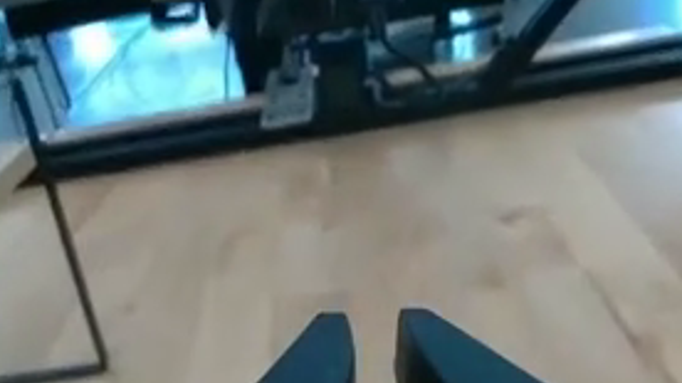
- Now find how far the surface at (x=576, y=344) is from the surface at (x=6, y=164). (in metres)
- approx 0.298 metres
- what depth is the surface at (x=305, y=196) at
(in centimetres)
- Estimated at 64.0 centimetres.
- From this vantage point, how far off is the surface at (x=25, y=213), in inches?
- Depth: 27.6 inches.
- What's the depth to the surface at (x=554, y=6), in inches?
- Around 28.6 inches.
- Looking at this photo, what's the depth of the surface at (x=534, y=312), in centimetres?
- Maybe 44.8 centimetres.
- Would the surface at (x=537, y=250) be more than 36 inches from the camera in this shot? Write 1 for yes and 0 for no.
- 0
